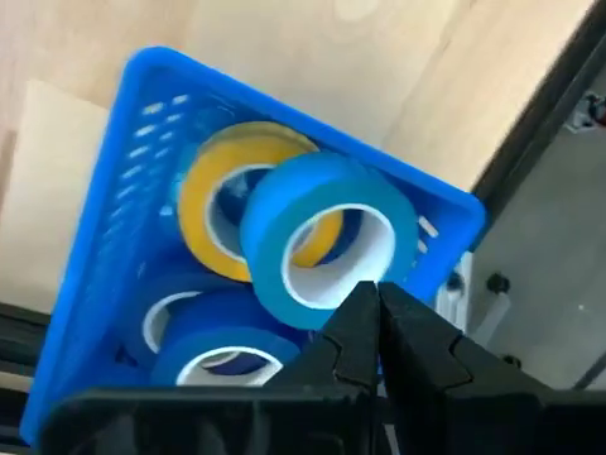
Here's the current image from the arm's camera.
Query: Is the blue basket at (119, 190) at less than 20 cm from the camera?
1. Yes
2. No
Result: 1. Yes
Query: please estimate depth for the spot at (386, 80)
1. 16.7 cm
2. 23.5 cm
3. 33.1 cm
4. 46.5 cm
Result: 1. 16.7 cm
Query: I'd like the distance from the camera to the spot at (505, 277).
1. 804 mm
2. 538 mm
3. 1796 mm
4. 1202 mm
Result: 4. 1202 mm
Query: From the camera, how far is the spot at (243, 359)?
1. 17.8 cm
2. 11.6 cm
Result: 1. 17.8 cm
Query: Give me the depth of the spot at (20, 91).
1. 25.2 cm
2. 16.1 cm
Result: 2. 16.1 cm
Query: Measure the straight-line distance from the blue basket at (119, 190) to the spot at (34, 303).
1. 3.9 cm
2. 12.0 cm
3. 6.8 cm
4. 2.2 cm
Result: 2. 12.0 cm
